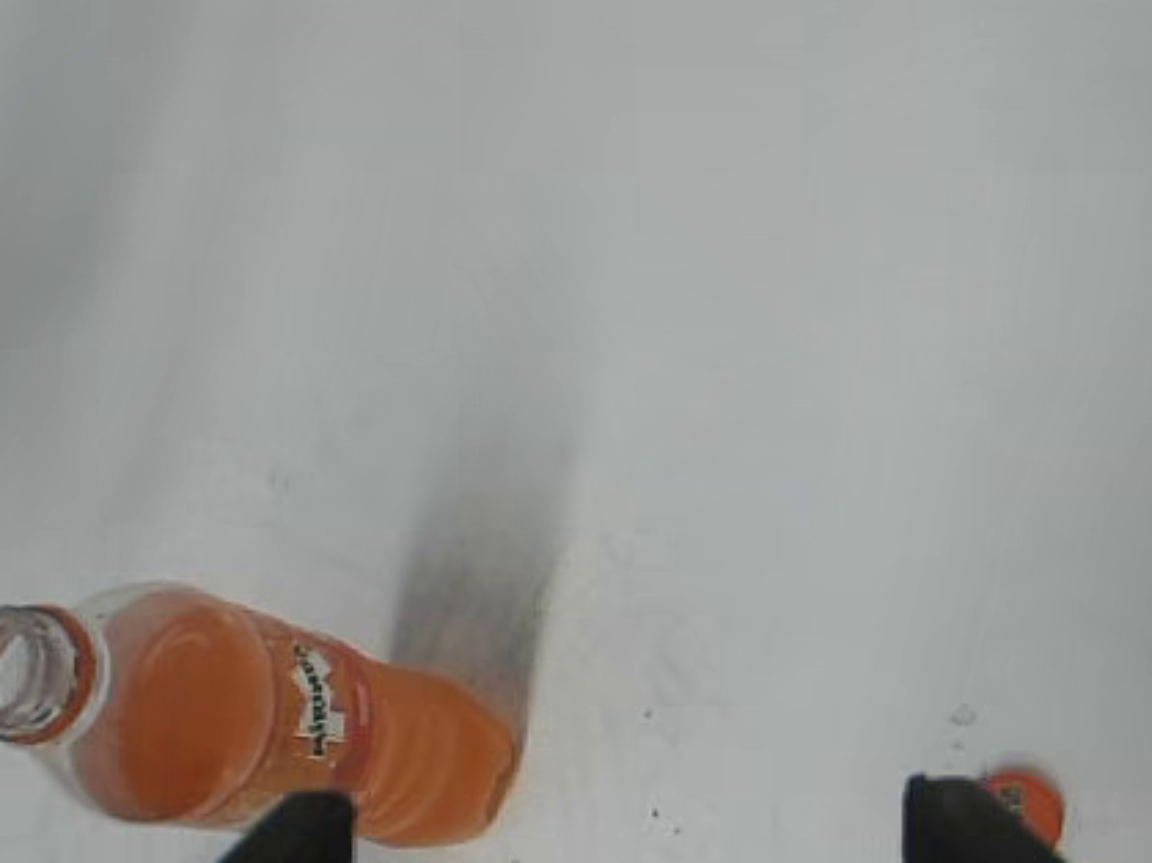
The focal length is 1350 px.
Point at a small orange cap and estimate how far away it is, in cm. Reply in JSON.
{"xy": [1040, 798], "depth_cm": 44.0}
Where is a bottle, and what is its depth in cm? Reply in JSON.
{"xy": [174, 702], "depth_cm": 31.7}
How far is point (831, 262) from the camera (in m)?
0.501
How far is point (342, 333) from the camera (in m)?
0.555
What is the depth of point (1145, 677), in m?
0.443
